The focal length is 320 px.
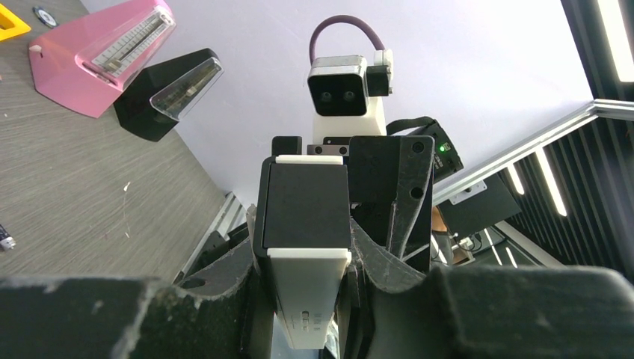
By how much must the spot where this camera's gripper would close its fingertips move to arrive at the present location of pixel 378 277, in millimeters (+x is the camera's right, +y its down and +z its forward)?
(18, 5, -74)

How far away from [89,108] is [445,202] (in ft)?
3.047

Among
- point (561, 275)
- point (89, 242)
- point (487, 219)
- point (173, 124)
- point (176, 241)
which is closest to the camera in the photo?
point (561, 275)

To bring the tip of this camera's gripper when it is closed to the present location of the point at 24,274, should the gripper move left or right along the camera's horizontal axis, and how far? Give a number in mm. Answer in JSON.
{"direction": "left", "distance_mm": 275}

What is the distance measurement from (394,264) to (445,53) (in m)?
0.805

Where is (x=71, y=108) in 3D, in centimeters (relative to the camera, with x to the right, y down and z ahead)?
(-36.1, -10.6, 47.0)

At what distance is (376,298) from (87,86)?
54.4cm

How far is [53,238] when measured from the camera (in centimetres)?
34.7

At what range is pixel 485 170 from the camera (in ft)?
2.754

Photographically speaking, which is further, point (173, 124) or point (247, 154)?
point (247, 154)

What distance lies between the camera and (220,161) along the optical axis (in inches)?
32.30

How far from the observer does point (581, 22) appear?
213.6 centimetres

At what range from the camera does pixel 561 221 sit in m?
3.728

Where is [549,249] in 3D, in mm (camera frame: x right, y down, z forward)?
(3061, 909, 4200)

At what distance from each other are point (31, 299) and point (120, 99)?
65.1 cm

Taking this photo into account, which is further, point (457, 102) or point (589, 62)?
point (589, 62)

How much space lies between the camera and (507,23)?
0.750 metres

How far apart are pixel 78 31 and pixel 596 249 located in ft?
14.847

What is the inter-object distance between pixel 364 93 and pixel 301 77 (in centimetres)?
56.6

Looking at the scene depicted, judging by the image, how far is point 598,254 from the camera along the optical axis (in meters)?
3.390

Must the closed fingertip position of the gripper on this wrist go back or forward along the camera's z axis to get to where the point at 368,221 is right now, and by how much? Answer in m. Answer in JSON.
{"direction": "forward", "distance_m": 0.094}

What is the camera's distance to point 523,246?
4560 mm

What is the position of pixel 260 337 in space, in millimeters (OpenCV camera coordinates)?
(-18, 50, 102)

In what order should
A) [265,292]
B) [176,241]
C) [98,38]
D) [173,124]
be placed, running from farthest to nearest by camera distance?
[173,124] → [176,241] → [98,38] → [265,292]

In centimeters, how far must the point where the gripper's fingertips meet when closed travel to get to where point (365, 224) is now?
10.4

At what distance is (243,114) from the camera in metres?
0.788

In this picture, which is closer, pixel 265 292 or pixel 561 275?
pixel 561 275
